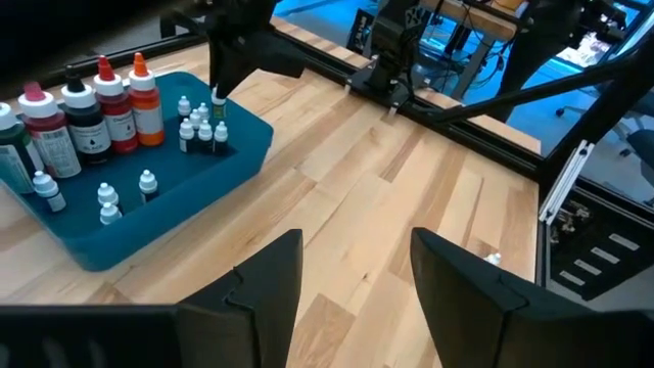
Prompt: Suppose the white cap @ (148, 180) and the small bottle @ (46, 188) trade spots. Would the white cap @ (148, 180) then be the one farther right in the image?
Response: no

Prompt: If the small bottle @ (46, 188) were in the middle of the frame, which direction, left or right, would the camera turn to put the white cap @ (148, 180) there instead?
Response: right

